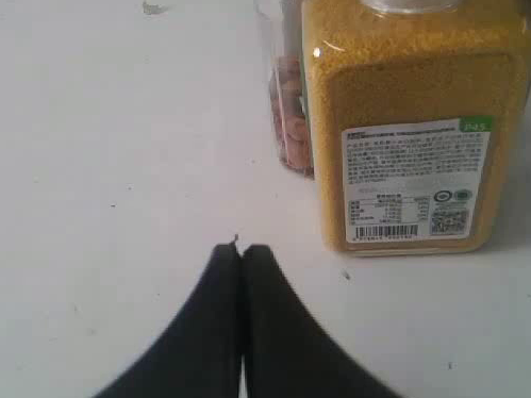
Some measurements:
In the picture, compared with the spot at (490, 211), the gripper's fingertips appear lower.
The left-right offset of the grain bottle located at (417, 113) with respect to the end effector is 6.8 centimeters right.
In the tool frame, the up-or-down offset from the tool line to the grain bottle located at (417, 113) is 1.2 centimeters up.
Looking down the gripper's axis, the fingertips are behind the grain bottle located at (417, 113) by 9.0 centimeters.
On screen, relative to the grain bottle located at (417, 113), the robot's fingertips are lower.
